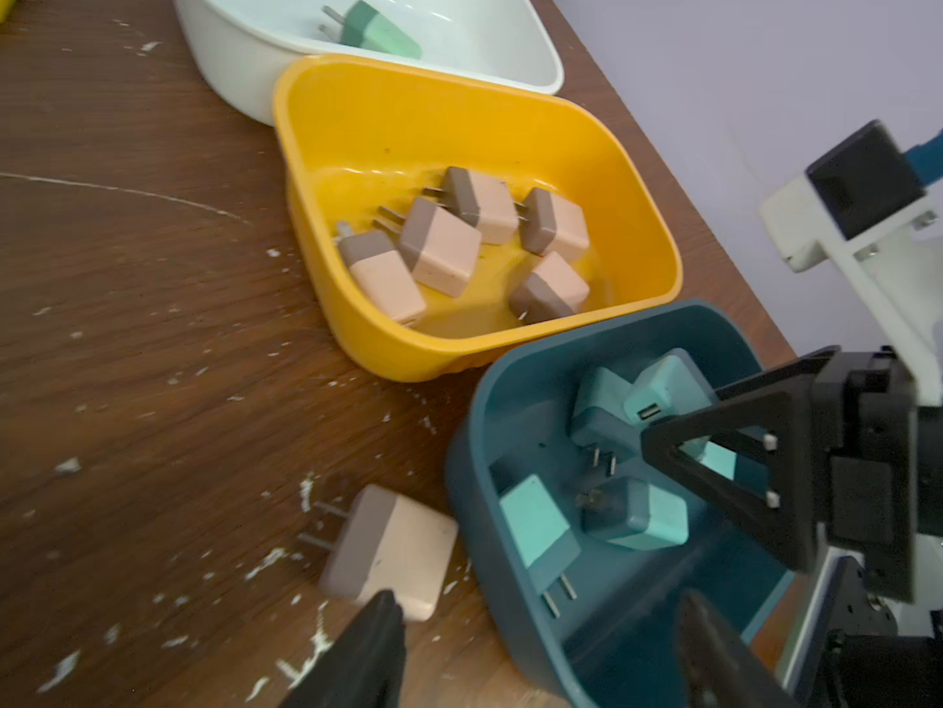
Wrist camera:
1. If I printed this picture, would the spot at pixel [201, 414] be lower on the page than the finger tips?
No
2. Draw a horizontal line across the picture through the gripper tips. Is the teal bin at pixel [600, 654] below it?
Yes
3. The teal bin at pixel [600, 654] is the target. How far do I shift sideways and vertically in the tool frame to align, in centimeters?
Right by 3.4 cm / down by 14.6 cm
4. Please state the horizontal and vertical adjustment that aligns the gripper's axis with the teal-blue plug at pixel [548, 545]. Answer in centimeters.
Right by 0.7 cm / down by 8.7 cm
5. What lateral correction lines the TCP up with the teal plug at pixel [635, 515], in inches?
Right by 2.1 in
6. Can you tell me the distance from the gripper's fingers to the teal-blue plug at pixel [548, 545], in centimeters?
12.4 cm
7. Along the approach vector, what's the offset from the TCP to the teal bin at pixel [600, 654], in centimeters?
7.5 cm
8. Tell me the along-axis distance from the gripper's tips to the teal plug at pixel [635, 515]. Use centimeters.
10.7 cm
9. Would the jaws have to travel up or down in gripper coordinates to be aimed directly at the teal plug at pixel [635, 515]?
Down
